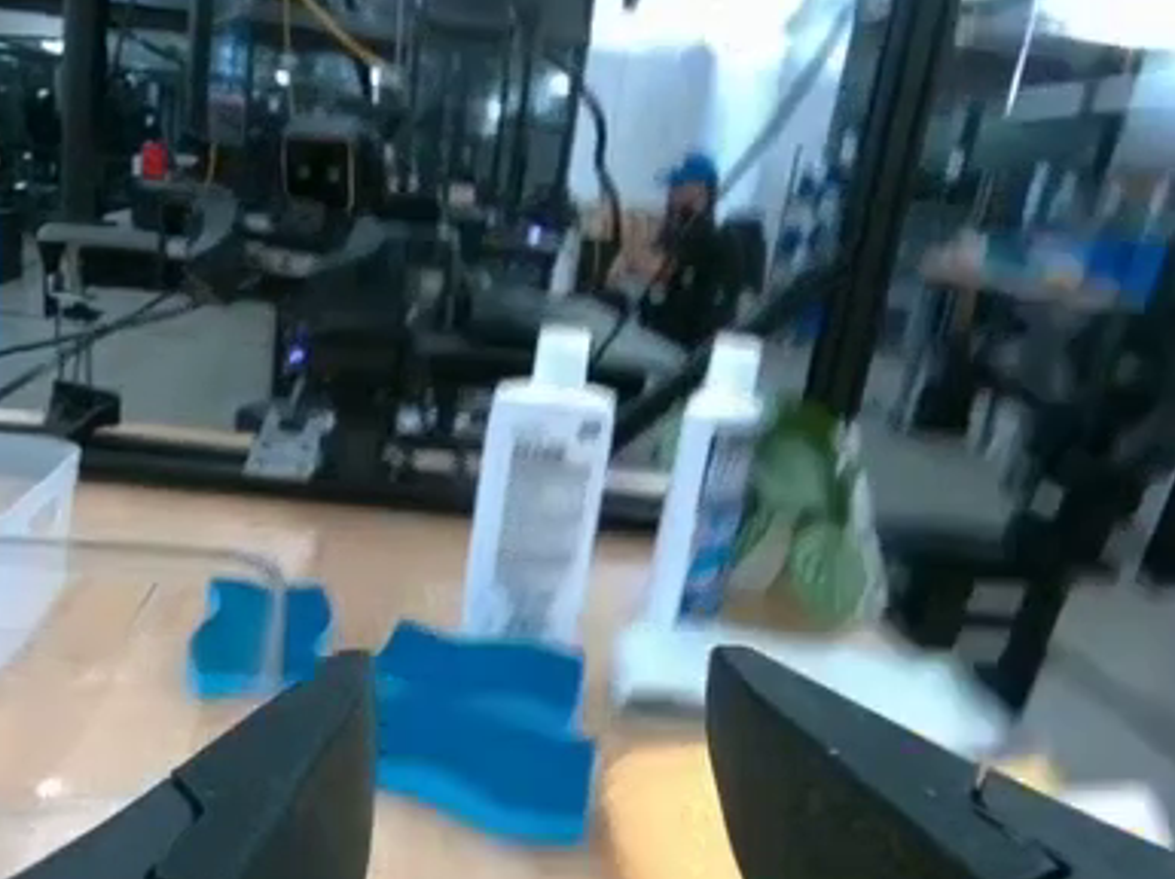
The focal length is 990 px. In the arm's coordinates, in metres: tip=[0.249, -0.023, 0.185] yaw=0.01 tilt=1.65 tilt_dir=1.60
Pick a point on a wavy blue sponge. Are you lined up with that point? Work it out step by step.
Wavy blue sponge: pixel (230, 639)
Spot straight below the gripper: below the picture
Gap right in the picture: about -0.097 m
Gap up in the picture: about 0.352 m
Picture right, in the arm's axes = (cos(yaw), sin(yaw)) = (cos(0.01), sin(0.01)) = (1.000, 0.010)
Picture up, in the arm's axes = (-sin(yaw), cos(yaw)) = (-0.010, 1.000)
Move = gap right * picture right + gap up * picture up = -0.097 * (1.000, 0.010) + 0.352 * (-0.010, 1.000) = (-0.101, 0.351) m
Goal = tip + move = (0.249, -0.023) + (-0.101, 0.351) = (0.148, 0.328) m
Length of the move = sqrt((-0.101)^2 + 0.351^2) = 0.365 m
Lined up (within 0.02 m)? 0.365 >= 0.02, so no
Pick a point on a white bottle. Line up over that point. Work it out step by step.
White bottle: pixel (547, 434)
Spot straight below the gripper: below the picture
Gap right in the picture: about 0.044 m
Gap up in the picture: about 0.381 m
Picture right, in the arm's axes = (cos(yaw), sin(yaw)) = (cos(0.01), sin(0.01)) = (1.000, 0.010)
Picture up, in the arm's axes = (-sin(yaw), cos(yaw)) = (-0.010, 1.000)
Move = gap right * picture right + gap up * picture up = 0.044 * (1.000, 0.010) + 0.381 * (-0.010, 1.000) = (0.040, 0.381) m
Goal = tip + move = (0.249, -0.023) + (0.040, 0.381) = (0.289, 0.358) m
Length of the move = sqrt(0.040^2 + 0.381^2) = 0.383 m
Lined up before the move (within 0.02 m)? 0.383 >= 0.02, so no
